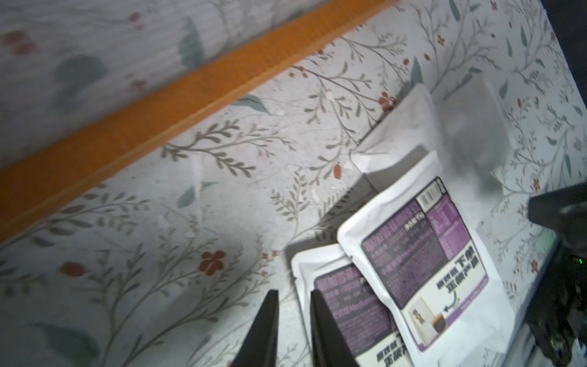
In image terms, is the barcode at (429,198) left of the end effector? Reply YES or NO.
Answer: NO
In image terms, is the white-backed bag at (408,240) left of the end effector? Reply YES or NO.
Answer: NO
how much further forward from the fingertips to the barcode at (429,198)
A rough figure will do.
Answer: 0.07 meters
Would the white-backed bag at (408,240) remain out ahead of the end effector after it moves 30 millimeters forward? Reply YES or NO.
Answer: YES
